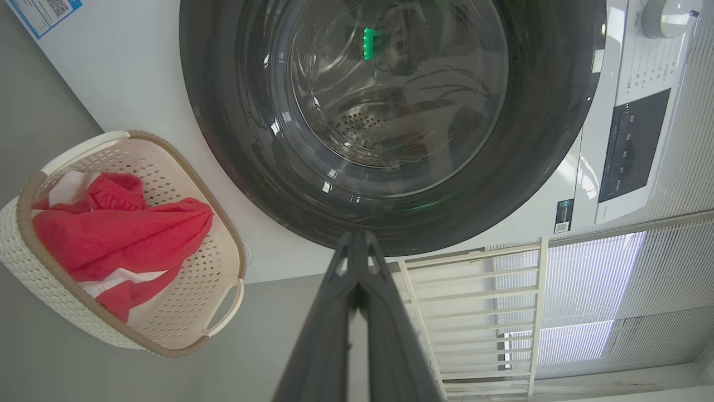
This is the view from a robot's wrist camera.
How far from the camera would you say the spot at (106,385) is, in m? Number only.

0.362

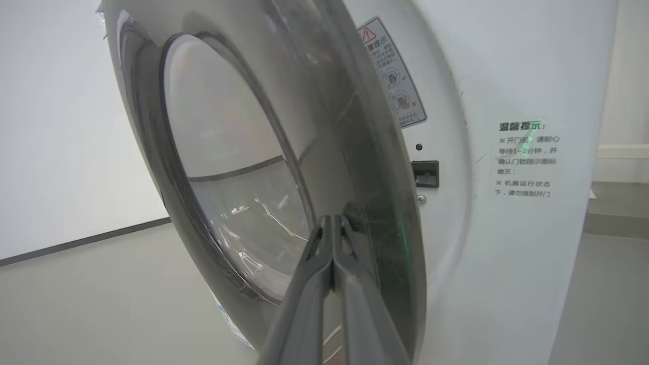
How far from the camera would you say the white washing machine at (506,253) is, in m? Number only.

0.162

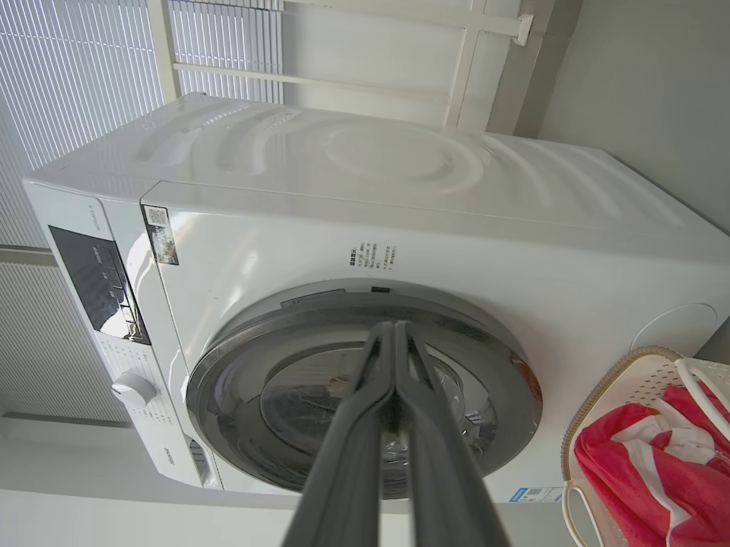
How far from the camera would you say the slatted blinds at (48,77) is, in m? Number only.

1.146

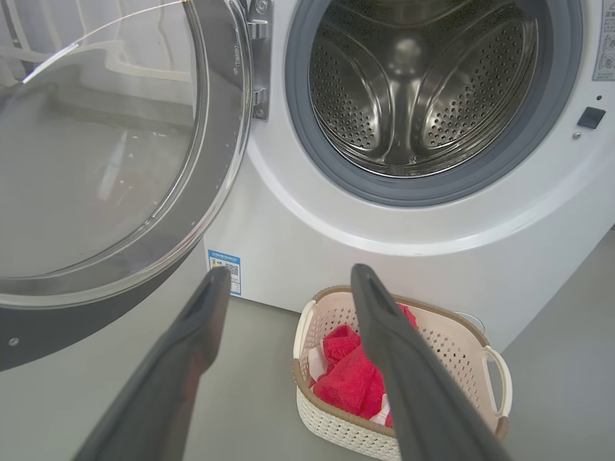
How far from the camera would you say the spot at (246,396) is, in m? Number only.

0.520

